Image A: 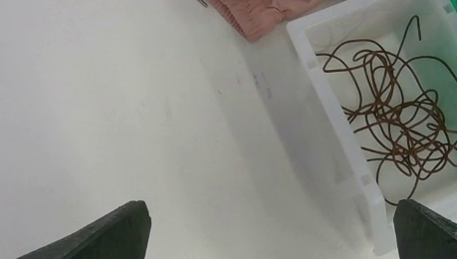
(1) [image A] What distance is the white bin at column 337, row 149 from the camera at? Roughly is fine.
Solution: The white bin at column 337, row 149 sits about 31 centimetres away.
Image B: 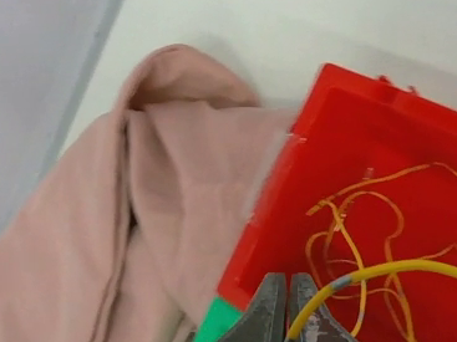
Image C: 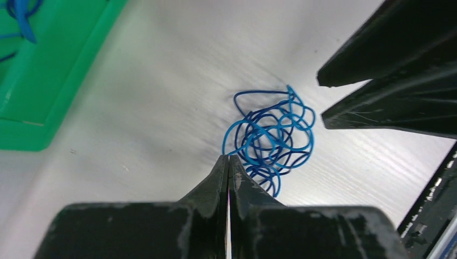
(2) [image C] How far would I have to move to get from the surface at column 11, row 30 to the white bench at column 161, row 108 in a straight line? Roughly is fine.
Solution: About 9 centimetres apart.
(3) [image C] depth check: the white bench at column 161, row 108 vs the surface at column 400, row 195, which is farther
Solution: The surface at column 400, row 195 is farther.
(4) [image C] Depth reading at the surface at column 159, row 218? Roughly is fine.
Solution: Somewhere near 3 centimetres.
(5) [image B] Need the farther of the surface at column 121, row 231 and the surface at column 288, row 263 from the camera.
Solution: The surface at column 121, row 231 is further.
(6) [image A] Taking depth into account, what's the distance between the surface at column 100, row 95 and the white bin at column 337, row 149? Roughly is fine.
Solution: Best guess: 21 centimetres.
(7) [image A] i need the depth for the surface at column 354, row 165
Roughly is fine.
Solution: Maybe 28 centimetres.
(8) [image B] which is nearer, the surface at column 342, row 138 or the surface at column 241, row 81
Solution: Closer: the surface at column 342, row 138
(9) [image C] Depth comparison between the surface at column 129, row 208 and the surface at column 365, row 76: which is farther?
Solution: The surface at column 365, row 76, by depth.
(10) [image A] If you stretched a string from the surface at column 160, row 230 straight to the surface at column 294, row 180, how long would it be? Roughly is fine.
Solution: It's about 12 centimetres.
